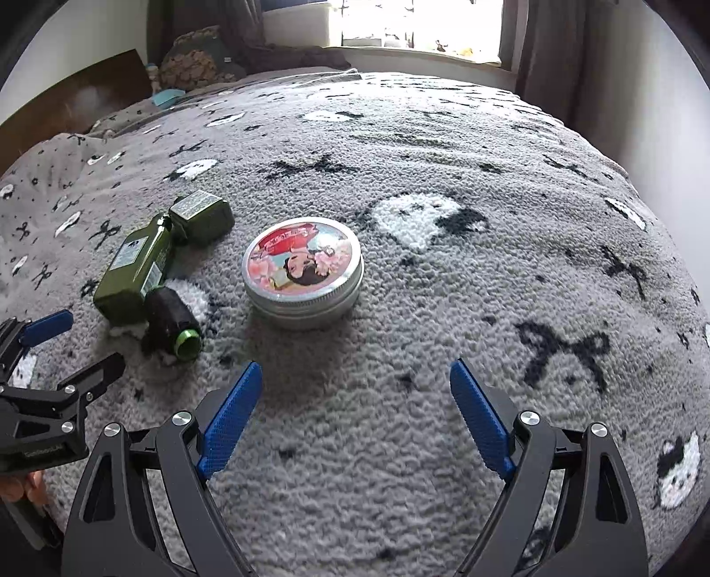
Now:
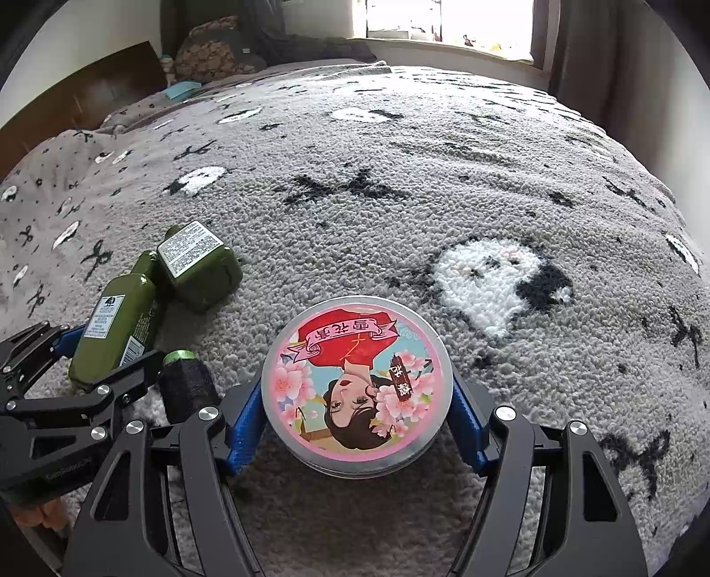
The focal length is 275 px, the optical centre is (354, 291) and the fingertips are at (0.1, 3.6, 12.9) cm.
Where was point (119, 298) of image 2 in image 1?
[142, 239]
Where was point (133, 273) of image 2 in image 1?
[150, 225]
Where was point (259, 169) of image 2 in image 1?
[245, 159]
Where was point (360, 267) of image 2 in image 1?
[318, 212]
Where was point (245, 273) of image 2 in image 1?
[237, 222]
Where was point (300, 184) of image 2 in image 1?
[277, 167]
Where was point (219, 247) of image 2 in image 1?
[219, 200]
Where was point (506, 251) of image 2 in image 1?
[430, 200]
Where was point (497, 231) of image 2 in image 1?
[424, 188]
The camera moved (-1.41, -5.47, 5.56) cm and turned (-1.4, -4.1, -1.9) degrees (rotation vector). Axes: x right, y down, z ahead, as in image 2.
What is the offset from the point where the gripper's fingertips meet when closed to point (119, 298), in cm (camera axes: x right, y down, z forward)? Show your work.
Match in image 1: (142, 239)
Lens distortion: too large to triangulate
Estimated depth ≈ 11.6 cm
Right of the camera ≈ -13.8 cm
Down from the camera ≈ 0.4 cm
From the fingertips = (right, down, depth) - fingertips = (-13.8, 0.4, 11.6) - (0.1, 3.6, 12.9) = (-13.9, -3.2, -1.3) cm
Between the fingers? no
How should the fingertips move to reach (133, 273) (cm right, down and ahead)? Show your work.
Match in image 1: (150, 225)
Lens distortion: too large to triangulate
Estimated depth ≈ 13.2 cm
Right of the camera ≈ -14.1 cm
Down from the camera ≈ -1.2 cm
From the fingertips = (right, down, depth) - fingertips = (-14.1, -1.2, 13.2) - (0.1, 3.6, 12.9) = (-14.2, -4.8, 0.3) cm
Between the fingers? no
